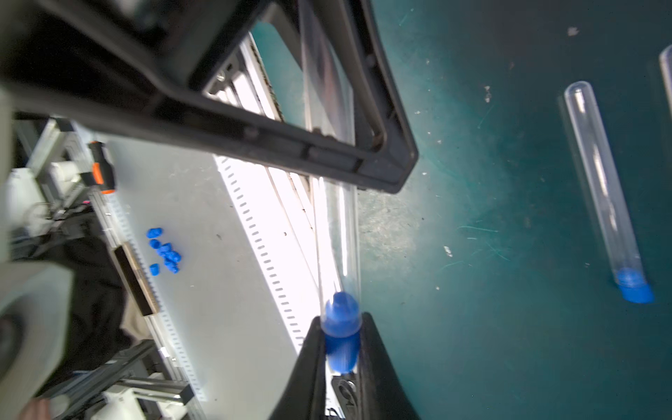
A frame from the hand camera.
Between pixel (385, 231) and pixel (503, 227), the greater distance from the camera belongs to pixel (385, 231).
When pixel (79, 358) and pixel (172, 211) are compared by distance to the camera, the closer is pixel (172, 211).
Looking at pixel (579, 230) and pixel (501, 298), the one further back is pixel (501, 298).
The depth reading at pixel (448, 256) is 23.9 cm.
